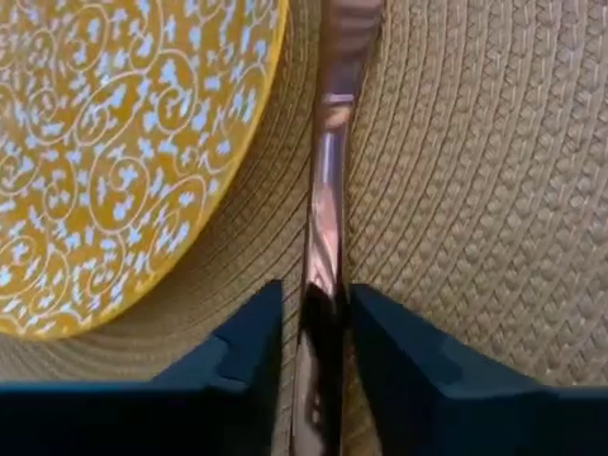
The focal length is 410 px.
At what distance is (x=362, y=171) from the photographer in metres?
0.110

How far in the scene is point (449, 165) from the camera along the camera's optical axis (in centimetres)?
10.5

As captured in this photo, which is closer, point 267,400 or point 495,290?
point 267,400

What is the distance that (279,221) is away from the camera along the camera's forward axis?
0.124m

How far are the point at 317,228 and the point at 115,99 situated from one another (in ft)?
0.342

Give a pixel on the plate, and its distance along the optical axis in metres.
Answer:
(93, 141), 0.158 metres

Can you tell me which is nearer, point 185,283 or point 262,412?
point 262,412

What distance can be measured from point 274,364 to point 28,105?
182 mm

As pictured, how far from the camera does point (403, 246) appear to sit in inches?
4.12

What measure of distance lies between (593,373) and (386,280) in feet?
0.150

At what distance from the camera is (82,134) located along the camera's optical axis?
0.162 meters

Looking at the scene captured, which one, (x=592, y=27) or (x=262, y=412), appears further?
(x=592, y=27)

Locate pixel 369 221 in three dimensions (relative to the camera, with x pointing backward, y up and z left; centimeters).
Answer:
(-10.8, 0.2, -1.7)

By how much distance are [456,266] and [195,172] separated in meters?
0.081

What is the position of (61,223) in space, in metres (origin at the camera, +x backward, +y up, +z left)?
(-0.158, 0.002, 0.097)

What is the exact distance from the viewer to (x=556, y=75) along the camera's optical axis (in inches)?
3.84

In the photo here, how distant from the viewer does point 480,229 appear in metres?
0.100

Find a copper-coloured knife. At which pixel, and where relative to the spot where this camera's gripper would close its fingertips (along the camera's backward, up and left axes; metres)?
[328,215], offset (0.004, 0.022, -0.002)

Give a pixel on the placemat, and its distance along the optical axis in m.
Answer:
(484, 190), 0.101 m

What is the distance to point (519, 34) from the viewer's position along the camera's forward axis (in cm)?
10.2
